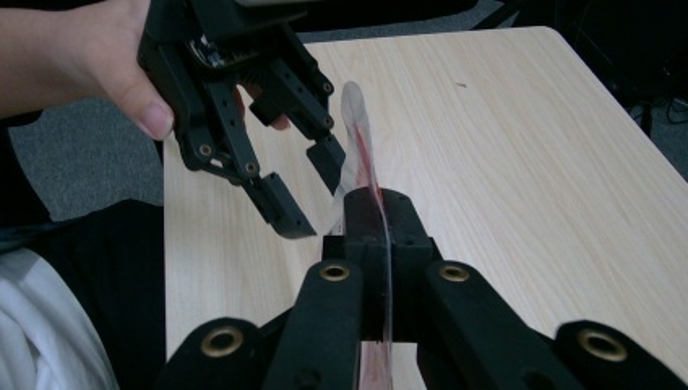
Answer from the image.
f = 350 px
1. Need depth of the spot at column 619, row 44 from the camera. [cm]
Around 123.5 cm.
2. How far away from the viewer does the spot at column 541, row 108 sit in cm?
It's roughly 46.6 cm from the lens.
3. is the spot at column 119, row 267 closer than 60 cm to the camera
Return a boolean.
True
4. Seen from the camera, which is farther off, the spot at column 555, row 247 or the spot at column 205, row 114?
It's the spot at column 555, row 247.
